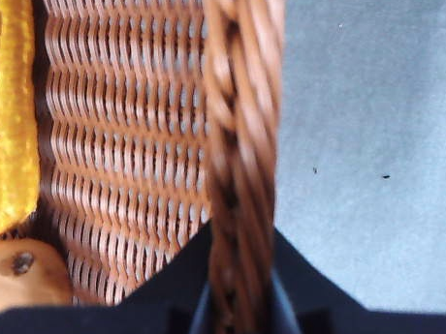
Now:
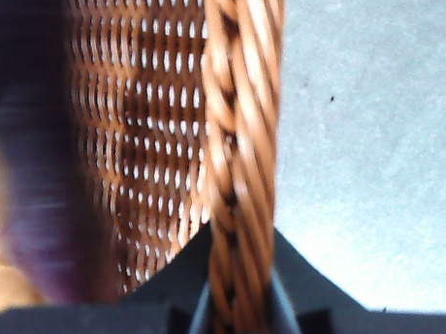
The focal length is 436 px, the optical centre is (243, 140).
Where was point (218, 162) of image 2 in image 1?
moved
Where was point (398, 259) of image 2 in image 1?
hidden
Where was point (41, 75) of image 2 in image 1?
out of view
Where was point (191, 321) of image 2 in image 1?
on the gripper
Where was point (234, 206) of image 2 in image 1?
moved
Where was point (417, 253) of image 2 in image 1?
hidden
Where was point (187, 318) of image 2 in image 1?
on the gripper
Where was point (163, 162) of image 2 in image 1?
moved
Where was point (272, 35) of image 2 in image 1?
moved
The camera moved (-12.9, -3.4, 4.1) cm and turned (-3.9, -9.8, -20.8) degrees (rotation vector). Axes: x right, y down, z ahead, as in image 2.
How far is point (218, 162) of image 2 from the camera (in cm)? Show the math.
Same point in image 1: it moved, so can't triangulate
Depth by eye ≈ 8.9 cm
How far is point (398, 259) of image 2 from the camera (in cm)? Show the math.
Same point in image 1: hidden, so can't triangulate
Depth by eye ≈ 33.1 cm
